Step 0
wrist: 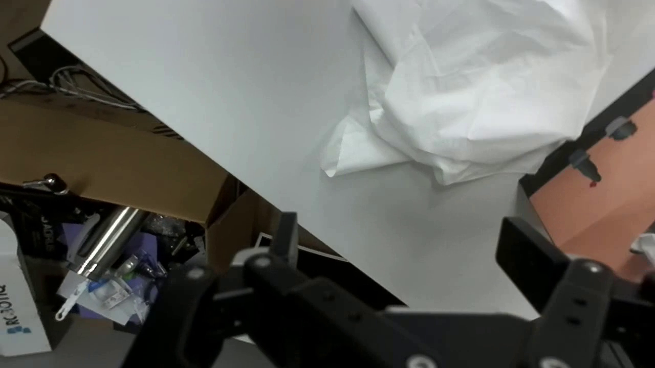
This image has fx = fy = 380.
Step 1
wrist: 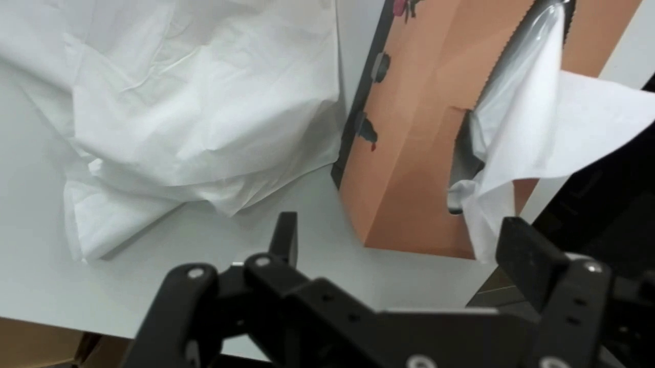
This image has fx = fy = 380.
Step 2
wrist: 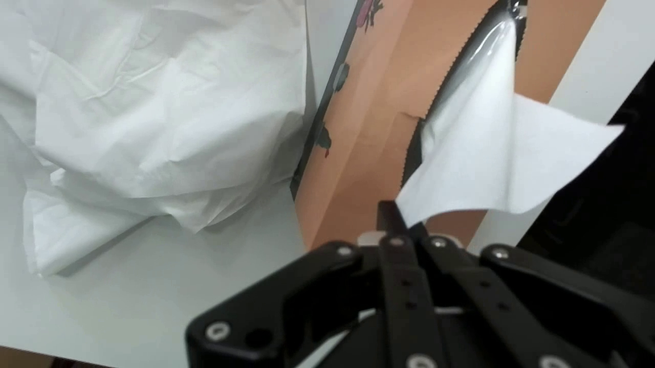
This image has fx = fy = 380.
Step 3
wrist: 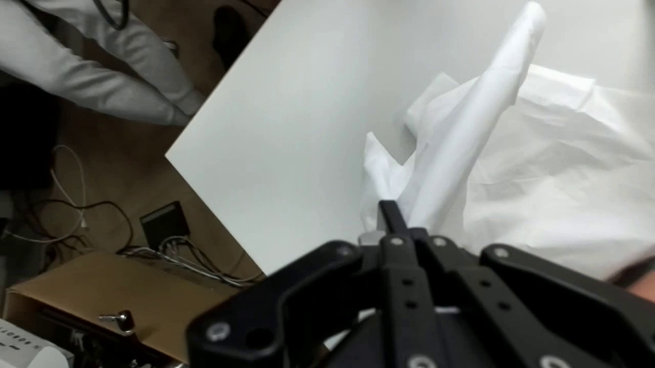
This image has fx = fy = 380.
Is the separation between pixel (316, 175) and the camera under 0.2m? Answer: No
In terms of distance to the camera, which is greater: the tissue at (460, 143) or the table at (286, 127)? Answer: My answer is the table.
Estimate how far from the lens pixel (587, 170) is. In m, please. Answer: Its depth is about 0.373m.
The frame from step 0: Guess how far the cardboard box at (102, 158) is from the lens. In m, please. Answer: 0.981m, roughly.
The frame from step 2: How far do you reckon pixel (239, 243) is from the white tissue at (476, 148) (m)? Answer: Estimated: 0.272m.
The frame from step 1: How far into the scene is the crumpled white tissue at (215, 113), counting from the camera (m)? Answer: Close to 0.293m.
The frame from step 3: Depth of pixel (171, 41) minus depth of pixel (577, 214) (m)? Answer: Pixel (171, 41) sits 1.074m further back.
